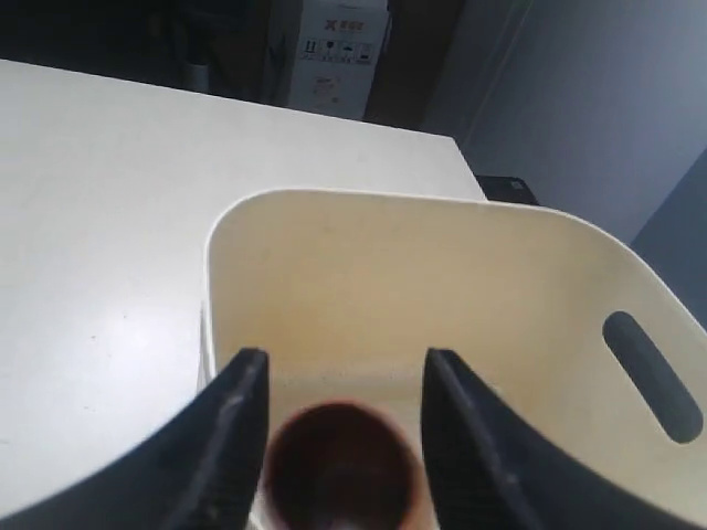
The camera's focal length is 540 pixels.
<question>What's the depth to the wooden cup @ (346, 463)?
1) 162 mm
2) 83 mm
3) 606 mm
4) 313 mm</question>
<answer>4</answer>
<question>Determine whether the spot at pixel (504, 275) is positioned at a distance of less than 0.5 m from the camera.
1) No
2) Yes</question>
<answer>2</answer>
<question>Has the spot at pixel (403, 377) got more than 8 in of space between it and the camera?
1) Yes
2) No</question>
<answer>1</answer>
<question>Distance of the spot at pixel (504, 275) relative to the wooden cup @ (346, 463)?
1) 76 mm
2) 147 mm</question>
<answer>2</answer>
